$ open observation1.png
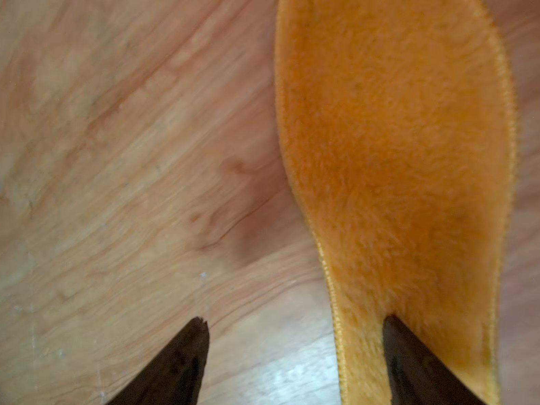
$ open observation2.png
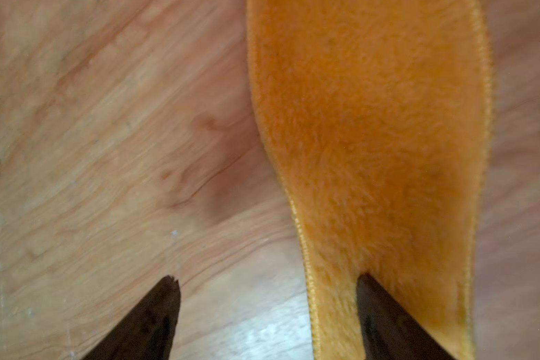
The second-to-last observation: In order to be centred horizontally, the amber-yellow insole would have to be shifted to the left.
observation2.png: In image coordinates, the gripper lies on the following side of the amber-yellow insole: left.
